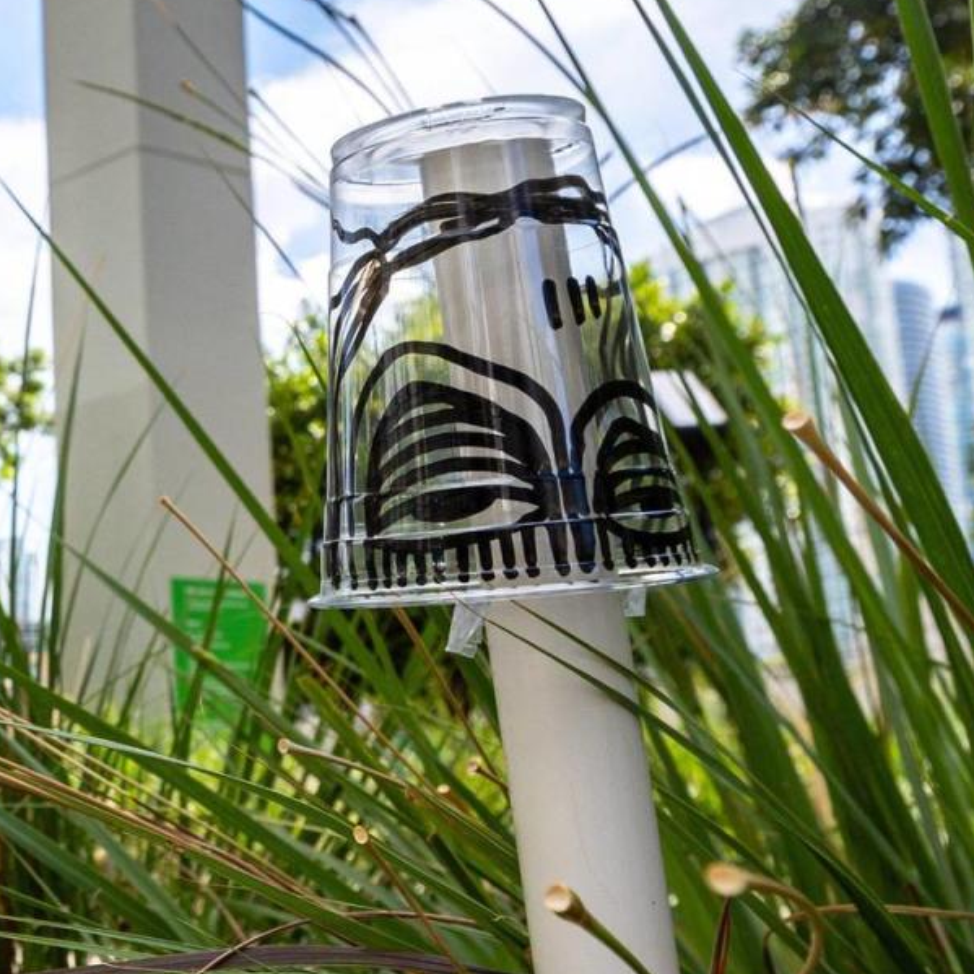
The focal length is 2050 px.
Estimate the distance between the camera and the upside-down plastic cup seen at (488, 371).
~468 mm.
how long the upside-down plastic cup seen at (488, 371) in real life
~115 mm.
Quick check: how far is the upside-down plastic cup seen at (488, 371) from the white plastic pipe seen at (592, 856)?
~112 mm.
